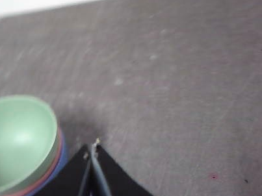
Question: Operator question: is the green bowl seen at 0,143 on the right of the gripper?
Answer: No.

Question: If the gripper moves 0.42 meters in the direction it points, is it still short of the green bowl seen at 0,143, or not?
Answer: No.

